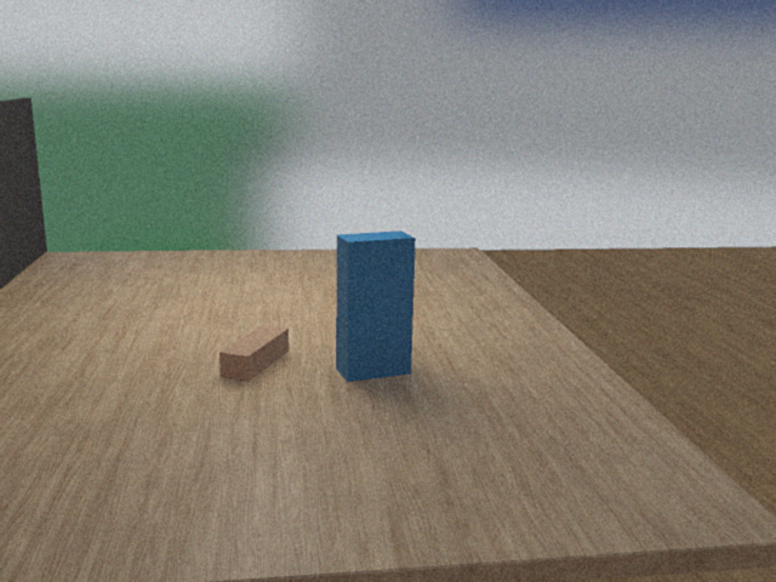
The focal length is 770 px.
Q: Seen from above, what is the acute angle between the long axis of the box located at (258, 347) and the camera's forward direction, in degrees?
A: 18
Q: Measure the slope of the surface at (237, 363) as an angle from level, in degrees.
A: 90
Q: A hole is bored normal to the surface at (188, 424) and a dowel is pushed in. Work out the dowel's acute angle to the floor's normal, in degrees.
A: 0
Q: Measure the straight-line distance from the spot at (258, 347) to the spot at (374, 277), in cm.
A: 21.7
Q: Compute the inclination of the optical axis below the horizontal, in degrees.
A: 16
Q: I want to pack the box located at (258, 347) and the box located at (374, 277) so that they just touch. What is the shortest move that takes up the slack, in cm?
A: 10.4
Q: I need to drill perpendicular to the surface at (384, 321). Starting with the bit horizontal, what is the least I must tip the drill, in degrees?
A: 0
